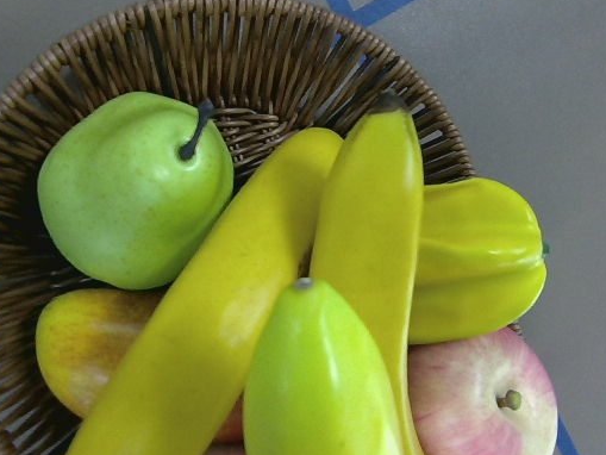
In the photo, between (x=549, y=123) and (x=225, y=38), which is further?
(x=549, y=123)

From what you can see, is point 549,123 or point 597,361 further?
point 597,361

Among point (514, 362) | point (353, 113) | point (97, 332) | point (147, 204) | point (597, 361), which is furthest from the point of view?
point (597, 361)

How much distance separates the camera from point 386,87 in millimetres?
251

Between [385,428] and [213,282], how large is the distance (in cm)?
8.1

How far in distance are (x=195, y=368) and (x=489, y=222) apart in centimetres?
12.1

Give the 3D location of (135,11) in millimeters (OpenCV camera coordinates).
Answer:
(-65, -83, 208)

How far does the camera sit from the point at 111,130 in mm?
184

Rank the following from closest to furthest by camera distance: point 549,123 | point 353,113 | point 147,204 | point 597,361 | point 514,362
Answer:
point 147,204, point 514,362, point 353,113, point 549,123, point 597,361

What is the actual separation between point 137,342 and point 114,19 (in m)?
0.121

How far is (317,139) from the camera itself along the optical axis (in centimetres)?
22.3

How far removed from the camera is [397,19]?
11.22 inches

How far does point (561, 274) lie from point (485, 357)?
0.139 m

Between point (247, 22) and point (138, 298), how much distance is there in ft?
0.396

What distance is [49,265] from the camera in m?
0.234

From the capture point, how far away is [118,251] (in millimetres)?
188

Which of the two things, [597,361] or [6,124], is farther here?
[597,361]

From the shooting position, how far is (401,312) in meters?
0.183

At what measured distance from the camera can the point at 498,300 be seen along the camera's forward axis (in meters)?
0.211

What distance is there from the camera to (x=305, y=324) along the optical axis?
0.112 metres

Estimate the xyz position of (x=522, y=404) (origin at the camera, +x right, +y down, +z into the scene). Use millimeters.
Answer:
(86, 69, 218)

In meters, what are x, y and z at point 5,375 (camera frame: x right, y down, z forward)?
(-0.115, 0.057, 0.210)

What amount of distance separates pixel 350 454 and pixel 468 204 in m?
0.132
